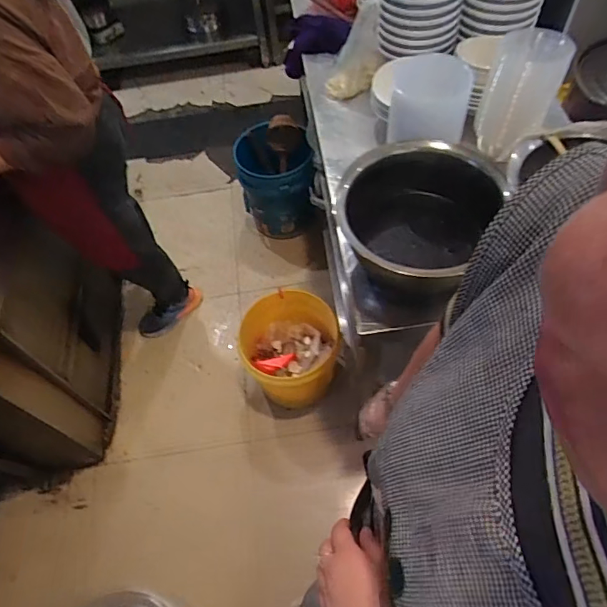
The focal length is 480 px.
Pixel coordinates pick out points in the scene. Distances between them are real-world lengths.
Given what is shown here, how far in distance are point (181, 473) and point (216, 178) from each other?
121.4cm

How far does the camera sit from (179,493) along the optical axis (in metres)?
1.42

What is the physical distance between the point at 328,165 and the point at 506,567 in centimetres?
91.1

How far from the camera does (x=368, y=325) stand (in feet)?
2.76

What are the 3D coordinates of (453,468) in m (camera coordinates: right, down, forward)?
(0.095, 0.104, 0.301)

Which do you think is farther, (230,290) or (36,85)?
(230,290)

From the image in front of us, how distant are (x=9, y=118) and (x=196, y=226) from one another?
3.800 feet

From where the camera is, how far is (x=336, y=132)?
1096mm

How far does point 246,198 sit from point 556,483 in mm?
1637

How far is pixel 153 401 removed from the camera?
5.280 ft

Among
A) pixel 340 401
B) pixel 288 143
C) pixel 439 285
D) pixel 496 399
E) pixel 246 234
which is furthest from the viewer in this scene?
pixel 246 234

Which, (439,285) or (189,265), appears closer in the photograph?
(439,285)

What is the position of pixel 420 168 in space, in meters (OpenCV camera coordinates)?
(0.214, -0.247, 0.868)

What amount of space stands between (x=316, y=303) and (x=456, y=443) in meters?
1.14

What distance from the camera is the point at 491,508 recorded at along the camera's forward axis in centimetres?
26.8

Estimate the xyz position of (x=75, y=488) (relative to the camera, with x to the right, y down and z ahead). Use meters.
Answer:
(-0.702, 0.571, 1.466)

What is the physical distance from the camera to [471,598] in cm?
26.5

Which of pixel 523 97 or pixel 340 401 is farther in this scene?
pixel 340 401

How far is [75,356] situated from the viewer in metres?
1.44

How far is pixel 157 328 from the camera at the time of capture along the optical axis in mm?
1733

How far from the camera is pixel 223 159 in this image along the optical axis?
2.05 m

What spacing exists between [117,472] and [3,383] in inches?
20.08

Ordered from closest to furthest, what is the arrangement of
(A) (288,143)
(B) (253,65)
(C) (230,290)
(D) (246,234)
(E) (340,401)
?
(E) (340,401) → (A) (288,143) → (C) (230,290) → (D) (246,234) → (B) (253,65)
